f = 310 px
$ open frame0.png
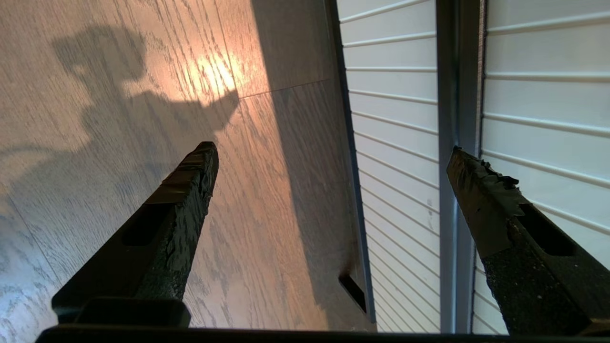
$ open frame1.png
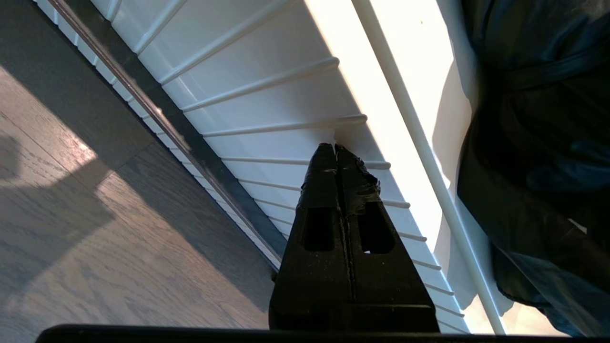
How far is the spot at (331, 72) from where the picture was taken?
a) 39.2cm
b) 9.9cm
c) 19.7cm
b
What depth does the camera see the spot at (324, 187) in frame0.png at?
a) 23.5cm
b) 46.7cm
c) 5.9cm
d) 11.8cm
b
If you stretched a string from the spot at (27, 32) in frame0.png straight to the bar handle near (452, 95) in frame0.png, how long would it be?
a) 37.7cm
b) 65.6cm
a
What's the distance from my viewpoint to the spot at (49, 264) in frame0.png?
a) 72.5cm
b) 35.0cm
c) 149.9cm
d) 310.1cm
b
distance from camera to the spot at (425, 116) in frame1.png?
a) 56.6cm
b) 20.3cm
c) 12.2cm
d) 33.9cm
c
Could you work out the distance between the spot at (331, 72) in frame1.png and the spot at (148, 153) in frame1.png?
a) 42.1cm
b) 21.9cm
a
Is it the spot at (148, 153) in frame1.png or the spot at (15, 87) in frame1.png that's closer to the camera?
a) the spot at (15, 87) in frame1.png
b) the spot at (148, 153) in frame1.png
a
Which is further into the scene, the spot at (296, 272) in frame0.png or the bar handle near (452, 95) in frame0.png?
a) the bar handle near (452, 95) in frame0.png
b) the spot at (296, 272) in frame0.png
b
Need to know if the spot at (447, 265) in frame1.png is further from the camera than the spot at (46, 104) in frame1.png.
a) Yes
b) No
b
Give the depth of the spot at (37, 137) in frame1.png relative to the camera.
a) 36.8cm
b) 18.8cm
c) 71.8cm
a
